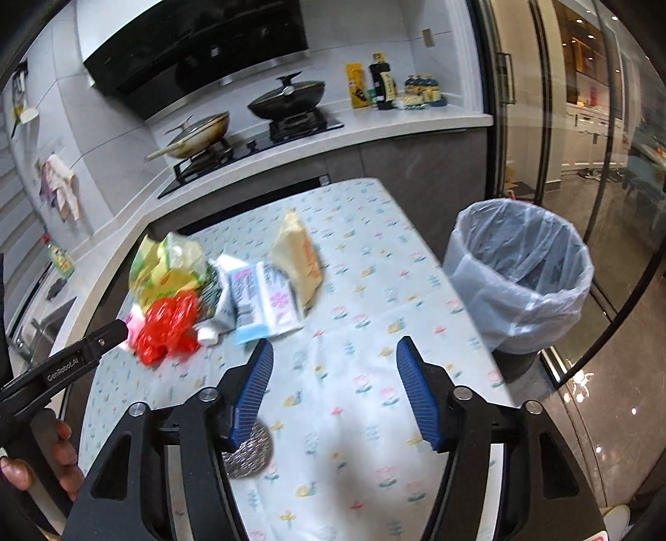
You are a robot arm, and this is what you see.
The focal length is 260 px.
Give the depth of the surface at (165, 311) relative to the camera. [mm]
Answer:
The camera is 283 millimetres from the surface at (165, 311).
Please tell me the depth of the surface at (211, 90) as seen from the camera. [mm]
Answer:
903 millimetres from the camera.
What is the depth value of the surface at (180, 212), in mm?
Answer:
That's 774 millimetres.
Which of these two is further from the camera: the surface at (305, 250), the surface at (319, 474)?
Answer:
The more distant is the surface at (305, 250).
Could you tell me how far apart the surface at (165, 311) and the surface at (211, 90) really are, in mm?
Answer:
Approximately 1211 millimetres.
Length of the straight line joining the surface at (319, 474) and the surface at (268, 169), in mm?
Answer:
roughly 789 millimetres
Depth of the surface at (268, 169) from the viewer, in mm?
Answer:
743 millimetres, roughly.
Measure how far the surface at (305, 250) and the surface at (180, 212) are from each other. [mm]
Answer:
Just about 725 millimetres.
